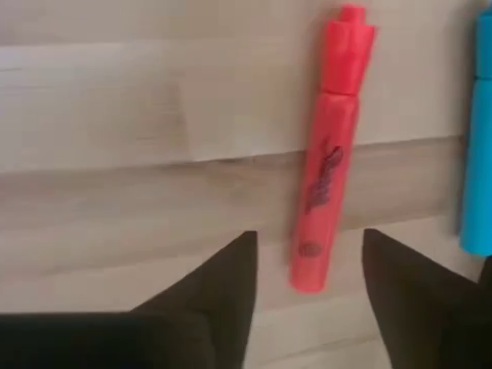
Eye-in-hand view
1. Is the gripper's aim off the red marker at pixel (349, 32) by no more than 2 inches? Write 1 for yes and 0 for no.
0
2. what depth is the red marker at
[inches]
Approx. 4.4 inches
